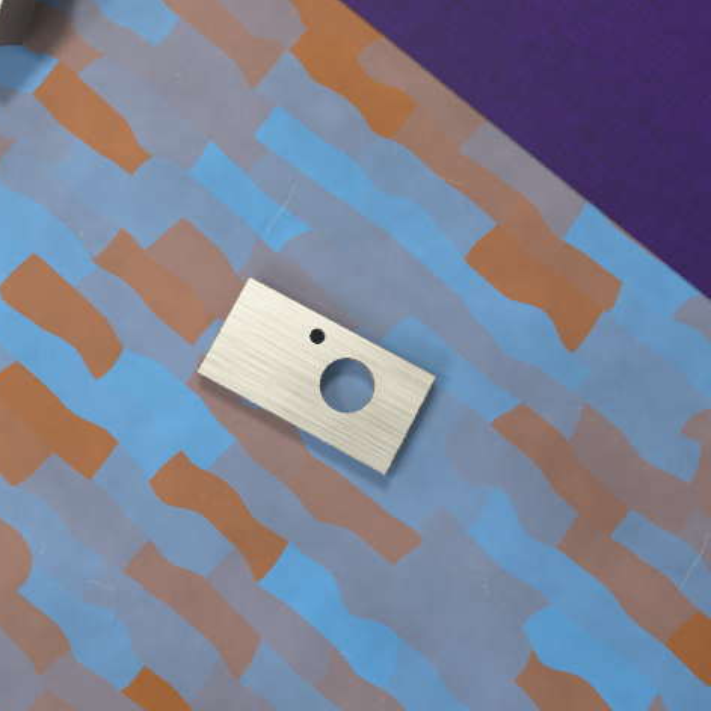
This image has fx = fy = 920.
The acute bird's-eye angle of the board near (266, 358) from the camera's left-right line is 28 degrees.
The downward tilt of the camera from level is 84 degrees.
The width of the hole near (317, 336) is 0.3 inches.
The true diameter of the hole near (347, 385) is 1.0 inches.
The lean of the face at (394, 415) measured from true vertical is 90 degrees.
